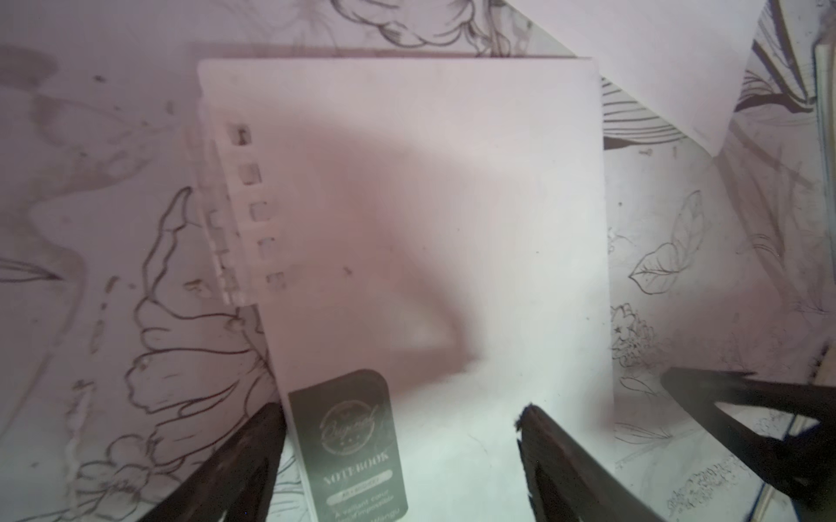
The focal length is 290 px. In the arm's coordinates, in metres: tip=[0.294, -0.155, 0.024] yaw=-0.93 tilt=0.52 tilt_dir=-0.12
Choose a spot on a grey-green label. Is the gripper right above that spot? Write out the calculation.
Grey-green label: pixel (348, 443)
Where the gripper would land: (392, 400)
Offset right in the picture ≈ -0.016 m
Offset up in the picture ≈ -0.012 m
Picture right, in the arm's axes = (cos(yaw), sin(yaw)) = (cos(-0.93), sin(-0.93)) = (0.598, -0.802)
Picture up, in the arm's axes = (-sin(yaw), cos(yaw)) = (0.802, 0.598)
Move = offset right × picture right + offset up × picture up = -0.016 × (0.598, -0.802) + (-0.012) × (0.802, 0.598) = (-0.019, 0.006) m
Goal = tip + move = (0.294, -0.155) + (-0.019, 0.006) = (0.275, -0.149) m
Length of the move = √((-0.019)² + 0.006²) = 0.01992 m
Lined up (within 0.02 m)? 0.01992 < 0.02, so yes
